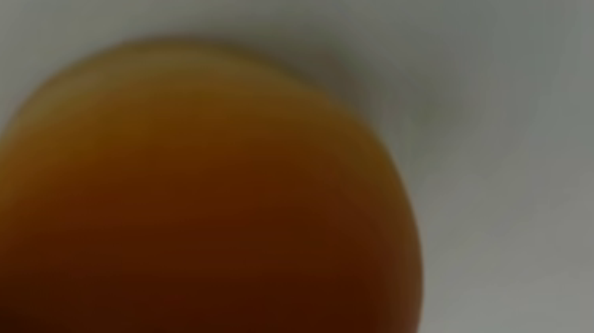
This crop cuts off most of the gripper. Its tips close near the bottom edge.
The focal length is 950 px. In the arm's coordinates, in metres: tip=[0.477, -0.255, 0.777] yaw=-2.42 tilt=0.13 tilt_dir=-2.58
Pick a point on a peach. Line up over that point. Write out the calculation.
Peach: pixel (180, 241)
Where the gripper would land: (259, 314)
Error right in the picture ≈ -0.010 m
Error up in the picture ≈ 0.009 m
Picture right, in the arm's axes = (cos(yaw), sin(yaw)) = (cos(-2.42), sin(-2.42)) = (-0.751, -0.661)
Picture up, in the arm's axes = (-sin(yaw), cos(yaw)) = (0.661, -0.751)
Move = error right · picture right + error up · picture up = -0.010 · (-0.751, -0.661) + 0.009 · (0.661, -0.751) = (0.013, 0.000) m
Target = tip + move = (0.477, -0.255) + (0.013, 0.000) = (0.490, -0.255) m
Length of the move = √(0.013² + 0.000²) = 0.013 m
Lined up before the move (within 0.02 m)? 0.013 < 0.02, so yes
